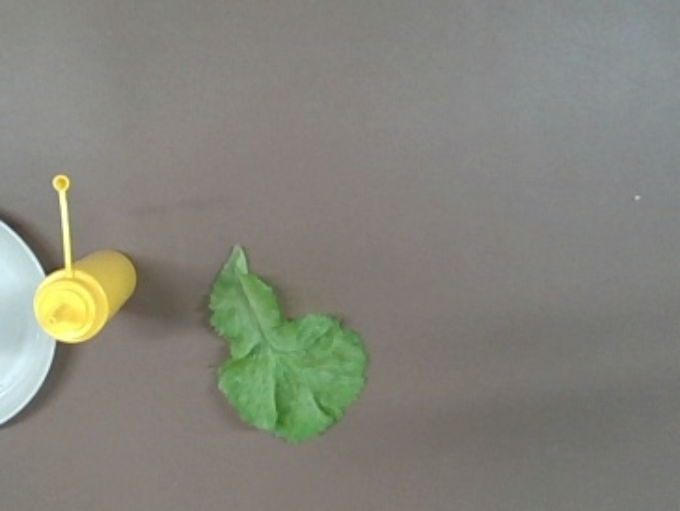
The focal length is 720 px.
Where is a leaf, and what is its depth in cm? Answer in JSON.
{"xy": [295, 375], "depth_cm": 60.3}
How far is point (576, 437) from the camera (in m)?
0.622
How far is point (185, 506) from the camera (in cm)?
63.3
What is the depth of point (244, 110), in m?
0.567
